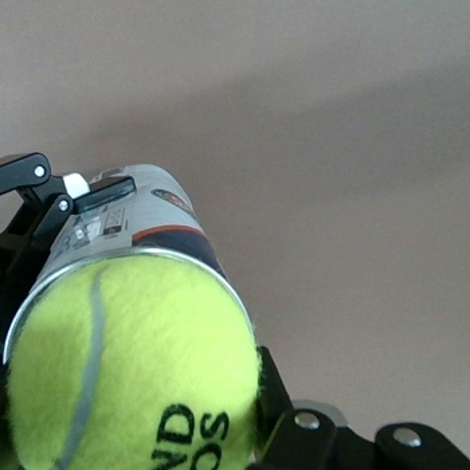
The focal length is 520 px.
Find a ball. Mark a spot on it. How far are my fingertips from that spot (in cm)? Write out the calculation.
Where the fingertips would meet: at (140, 368), depth: about 16.4 cm
Ball: at (134, 361), depth: about 11.2 cm
Forward = object depth - fingertip depth = 11.2 - 16.4 = -5.2 cm
Right of the fingertips: about 0.2 cm
Down from the fingertips: about -2.0 cm
Distance = sqrt(forward^2 + right^2 + down^2) = sqrt((-5.2)^2 + 0.2^2 + (-2.0)^2) = 5.6 cm
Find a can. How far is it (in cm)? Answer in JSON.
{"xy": [152, 220], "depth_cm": 18.8}
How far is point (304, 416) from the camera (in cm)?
11.3
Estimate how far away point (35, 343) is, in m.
0.122
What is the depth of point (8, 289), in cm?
21.5
